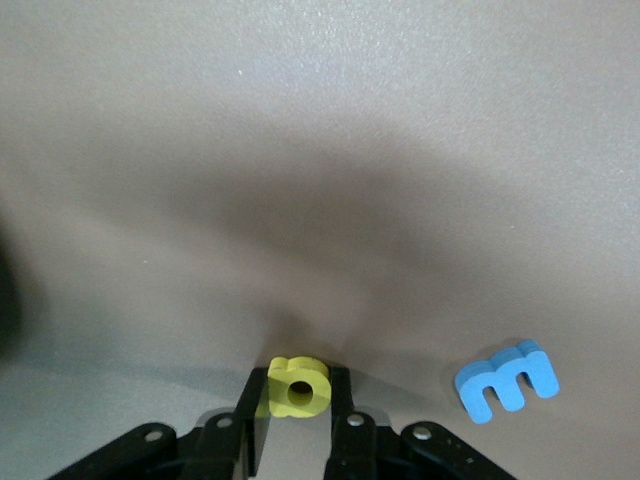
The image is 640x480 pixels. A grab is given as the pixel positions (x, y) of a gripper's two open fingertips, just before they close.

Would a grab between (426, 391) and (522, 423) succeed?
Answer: Yes

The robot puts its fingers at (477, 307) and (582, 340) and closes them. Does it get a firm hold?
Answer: No

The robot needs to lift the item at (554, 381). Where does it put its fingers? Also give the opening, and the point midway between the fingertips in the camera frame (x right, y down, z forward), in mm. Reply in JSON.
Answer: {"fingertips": [[429, 431], [586, 323]], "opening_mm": 75, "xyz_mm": [72, 54, 153]}

